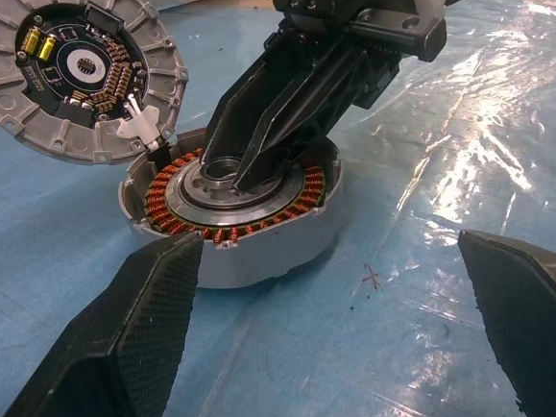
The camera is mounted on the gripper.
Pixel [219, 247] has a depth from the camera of 12.7 cm.
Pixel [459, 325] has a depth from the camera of 13.0 cm.
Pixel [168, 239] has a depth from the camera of 9.0 cm.
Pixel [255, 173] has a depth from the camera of 14.8 cm.
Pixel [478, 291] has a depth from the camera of 9.4 cm.
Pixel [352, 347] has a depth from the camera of 12.7 cm.
